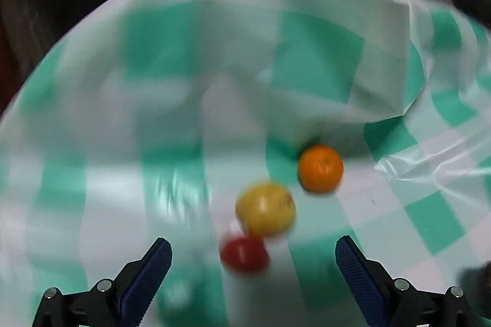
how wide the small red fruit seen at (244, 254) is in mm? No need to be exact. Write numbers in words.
Thirty-one millimetres
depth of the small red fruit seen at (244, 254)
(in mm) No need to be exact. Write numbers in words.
One hundred thirty millimetres
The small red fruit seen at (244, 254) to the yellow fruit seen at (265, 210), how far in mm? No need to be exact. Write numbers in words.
Thirty-two millimetres
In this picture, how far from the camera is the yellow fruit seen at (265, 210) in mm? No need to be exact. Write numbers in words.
One hundred forty-one millimetres
